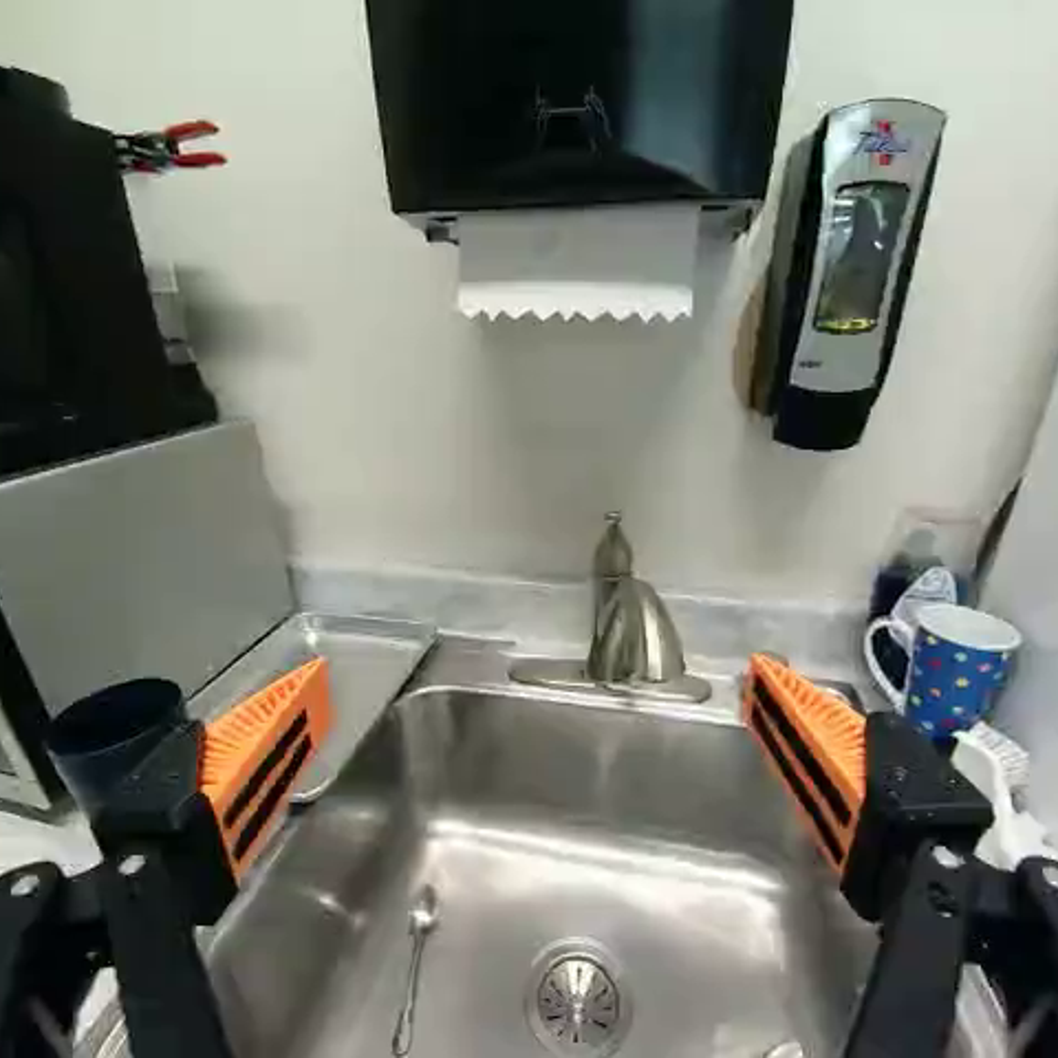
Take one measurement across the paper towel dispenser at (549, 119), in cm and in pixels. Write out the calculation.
Physical size ≈ 28.5 cm
Edges: (380, 119), (776, 119)
Size in the image = 776 - 380 = 396 px
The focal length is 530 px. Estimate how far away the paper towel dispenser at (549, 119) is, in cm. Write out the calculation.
Depth = focal length * physical size / size in the image = 530 * 28.5 / 396 = 38.1 cm
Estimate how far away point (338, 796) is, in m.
0.545
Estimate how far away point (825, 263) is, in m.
0.480
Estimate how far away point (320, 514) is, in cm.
80.4
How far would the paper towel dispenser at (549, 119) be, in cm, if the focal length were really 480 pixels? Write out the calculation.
Depth = focal length * physical size / size in the image = 480 * 28.5 / 396 = 34.5 cm
